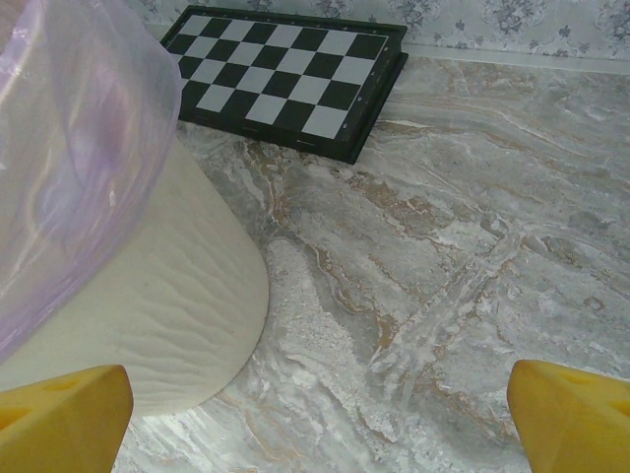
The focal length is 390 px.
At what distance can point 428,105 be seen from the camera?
1.489 ft

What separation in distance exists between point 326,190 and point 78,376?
369 mm

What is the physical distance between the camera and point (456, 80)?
1.510 feet

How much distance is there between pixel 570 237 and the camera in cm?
35.1

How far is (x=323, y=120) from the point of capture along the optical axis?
0.429 metres

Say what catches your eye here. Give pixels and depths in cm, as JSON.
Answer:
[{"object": "chessboard", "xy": [285, 79], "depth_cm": 47.2}]

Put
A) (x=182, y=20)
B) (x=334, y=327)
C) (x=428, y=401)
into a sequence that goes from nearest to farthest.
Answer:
1. (x=428, y=401)
2. (x=334, y=327)
3. (x=182, y=20)

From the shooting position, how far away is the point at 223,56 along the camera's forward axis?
521 mm

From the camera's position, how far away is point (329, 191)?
43.6cm

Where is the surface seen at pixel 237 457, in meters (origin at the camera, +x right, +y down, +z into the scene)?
(-0.070, 0.197, 0.340)

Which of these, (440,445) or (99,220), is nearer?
(99,220)

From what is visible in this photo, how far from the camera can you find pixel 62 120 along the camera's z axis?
0.142 metres

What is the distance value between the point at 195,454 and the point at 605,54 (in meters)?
0.609

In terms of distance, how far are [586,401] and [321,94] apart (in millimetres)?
428

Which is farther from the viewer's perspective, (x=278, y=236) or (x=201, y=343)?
(x=278, y=236)

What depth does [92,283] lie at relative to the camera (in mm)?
191

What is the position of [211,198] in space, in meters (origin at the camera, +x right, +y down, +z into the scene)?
(-0.072, -0.026, 0.263)

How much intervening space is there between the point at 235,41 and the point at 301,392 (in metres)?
0.460
